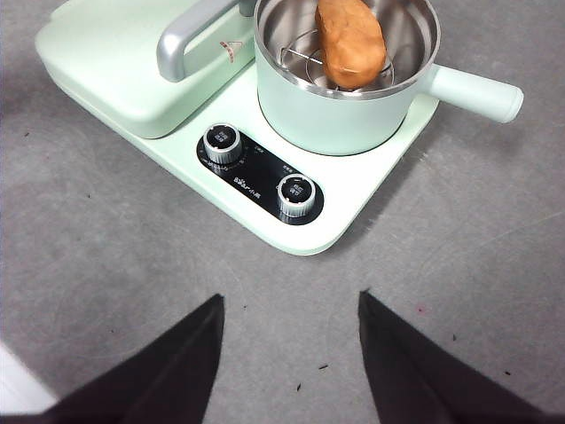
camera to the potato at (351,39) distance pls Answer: The camera is 33.3 centimeters from the potato at (351,39).
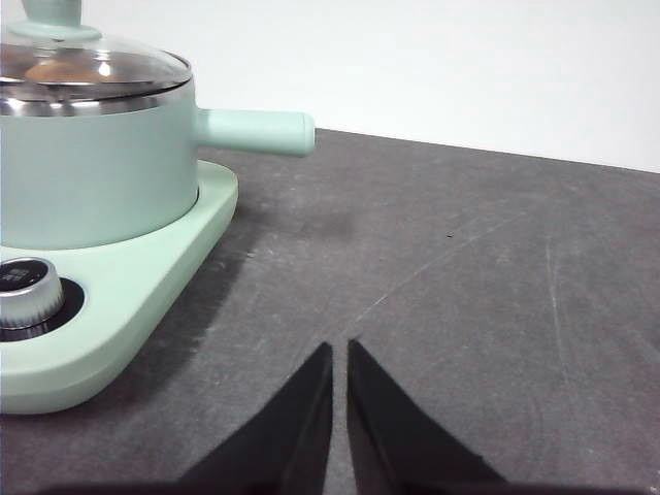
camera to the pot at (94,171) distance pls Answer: The camera is 26.3 centimeters from the pot at (94,171).
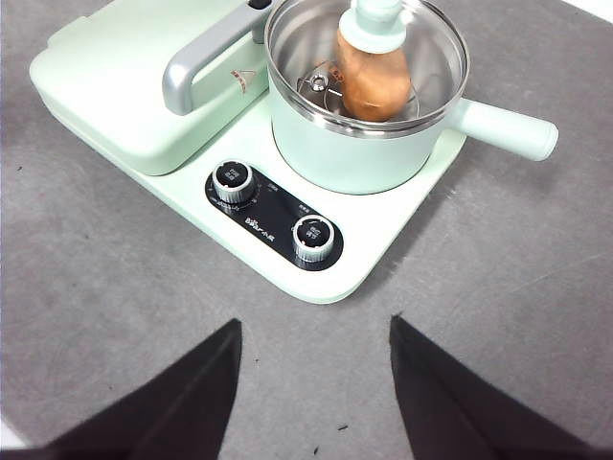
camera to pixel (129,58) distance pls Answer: The camera is 38.9 centimeters from pixel (129,58).
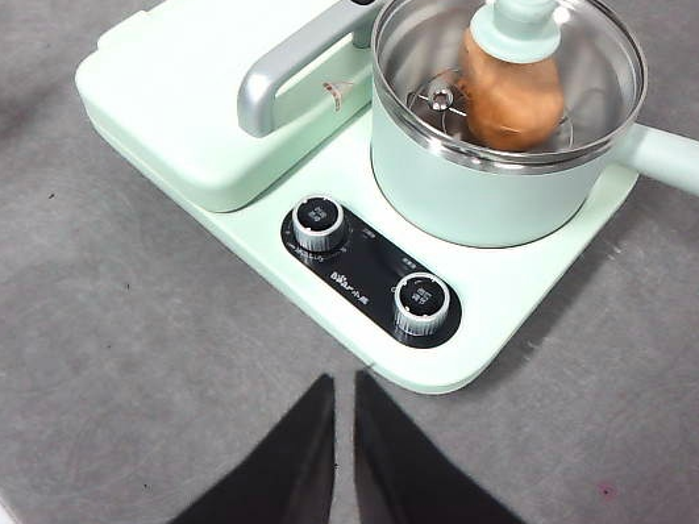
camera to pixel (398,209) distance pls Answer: The camera is 39.8 centimeters from pixel (398,209).
